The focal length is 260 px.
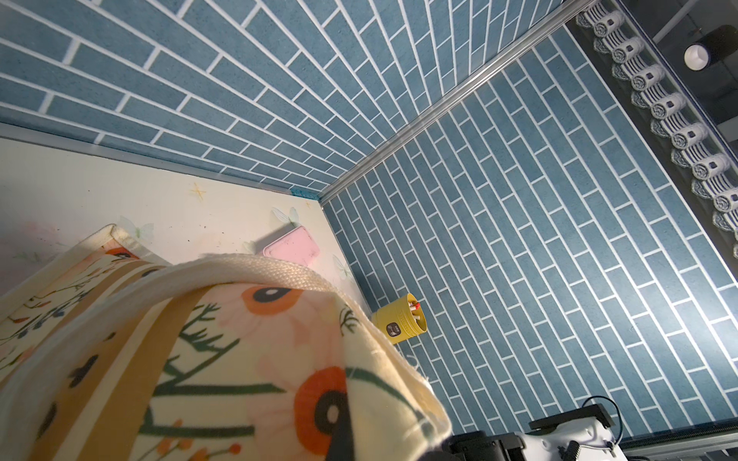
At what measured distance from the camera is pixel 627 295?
26.46 inches

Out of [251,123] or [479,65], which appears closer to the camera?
[251,123]

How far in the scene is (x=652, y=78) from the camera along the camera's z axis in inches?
24.10

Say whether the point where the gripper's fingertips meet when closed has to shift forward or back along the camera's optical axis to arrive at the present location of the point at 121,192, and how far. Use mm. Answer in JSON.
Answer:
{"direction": "forward", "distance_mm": 277}

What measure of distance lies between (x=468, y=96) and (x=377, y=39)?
427mm

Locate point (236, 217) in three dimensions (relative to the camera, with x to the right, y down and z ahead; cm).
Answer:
(-26.0, -5.8, 54.0)

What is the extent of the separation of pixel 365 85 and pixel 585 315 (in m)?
0.807

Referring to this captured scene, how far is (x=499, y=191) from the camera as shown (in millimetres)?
766

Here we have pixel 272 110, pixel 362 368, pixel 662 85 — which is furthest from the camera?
pixel 662 85

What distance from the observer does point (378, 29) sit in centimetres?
45.5

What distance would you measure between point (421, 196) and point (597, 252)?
1.612 feet

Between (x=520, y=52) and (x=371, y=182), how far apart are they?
0.532 m

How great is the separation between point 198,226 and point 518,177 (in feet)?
2.663

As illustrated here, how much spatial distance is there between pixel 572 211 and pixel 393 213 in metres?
0.502

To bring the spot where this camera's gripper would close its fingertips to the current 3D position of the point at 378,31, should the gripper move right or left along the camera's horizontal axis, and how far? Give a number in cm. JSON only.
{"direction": "right", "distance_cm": 3.1}

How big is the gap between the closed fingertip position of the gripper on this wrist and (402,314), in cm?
68.4

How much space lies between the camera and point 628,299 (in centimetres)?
67.3

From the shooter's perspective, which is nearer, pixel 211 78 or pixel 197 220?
pixel 211 78

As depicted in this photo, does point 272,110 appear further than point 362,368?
Yes

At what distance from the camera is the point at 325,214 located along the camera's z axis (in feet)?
3.186

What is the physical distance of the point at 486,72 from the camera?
733 millimetres

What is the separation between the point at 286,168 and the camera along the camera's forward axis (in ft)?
2.284

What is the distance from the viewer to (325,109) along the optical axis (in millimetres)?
568

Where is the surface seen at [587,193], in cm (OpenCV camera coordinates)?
(60.7, -13.5, 68.8)

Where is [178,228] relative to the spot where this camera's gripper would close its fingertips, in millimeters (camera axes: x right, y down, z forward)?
(-295, -79, 324)

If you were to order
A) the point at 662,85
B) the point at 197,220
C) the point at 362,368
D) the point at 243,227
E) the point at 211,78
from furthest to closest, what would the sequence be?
1. the point at 662,85
2. the point at 243,227
3. the point at 197,220
4. the point at 211,78
5. the point at 362,368

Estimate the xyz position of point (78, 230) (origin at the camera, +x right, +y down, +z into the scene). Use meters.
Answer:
(-0.340, -0.020, 0.311)
